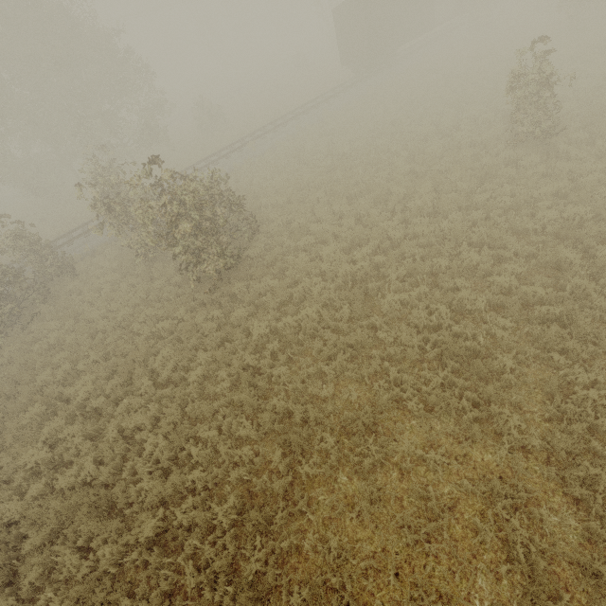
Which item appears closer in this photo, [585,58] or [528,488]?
[528,488]

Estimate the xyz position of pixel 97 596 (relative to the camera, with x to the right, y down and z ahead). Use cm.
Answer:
(-405, 577, 596)

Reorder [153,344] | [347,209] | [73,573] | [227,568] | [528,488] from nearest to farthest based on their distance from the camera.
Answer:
[528,488]
[227,568]
[73,573]
[153,344]
[347,209]

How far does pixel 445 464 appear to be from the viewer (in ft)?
19.0

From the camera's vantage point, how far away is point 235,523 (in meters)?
6.30

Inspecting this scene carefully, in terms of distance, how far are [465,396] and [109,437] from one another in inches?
352

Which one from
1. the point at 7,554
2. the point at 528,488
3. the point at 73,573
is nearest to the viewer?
the point at 528,488

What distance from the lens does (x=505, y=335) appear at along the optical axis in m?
6.87

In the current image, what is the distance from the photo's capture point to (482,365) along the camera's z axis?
660 cm

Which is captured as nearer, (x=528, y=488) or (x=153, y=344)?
(x=528, y=488)

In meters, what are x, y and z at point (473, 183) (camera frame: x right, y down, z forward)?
(6.42, -4.50, 11.38)

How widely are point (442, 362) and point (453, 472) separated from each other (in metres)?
2.37

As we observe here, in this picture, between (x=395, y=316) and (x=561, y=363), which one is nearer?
(x=561, y=363)

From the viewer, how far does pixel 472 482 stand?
5.64 metres

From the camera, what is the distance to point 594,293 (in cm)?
706

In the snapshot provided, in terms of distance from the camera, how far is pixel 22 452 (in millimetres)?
8422

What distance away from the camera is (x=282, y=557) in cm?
568

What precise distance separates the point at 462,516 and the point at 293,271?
8.05m

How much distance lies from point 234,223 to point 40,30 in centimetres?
1977

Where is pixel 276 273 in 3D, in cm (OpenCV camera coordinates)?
(-98, -113, 1143)

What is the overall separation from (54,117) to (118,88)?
204 inches

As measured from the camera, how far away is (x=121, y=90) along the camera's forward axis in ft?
81.1

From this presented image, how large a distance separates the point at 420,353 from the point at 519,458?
8.99ft
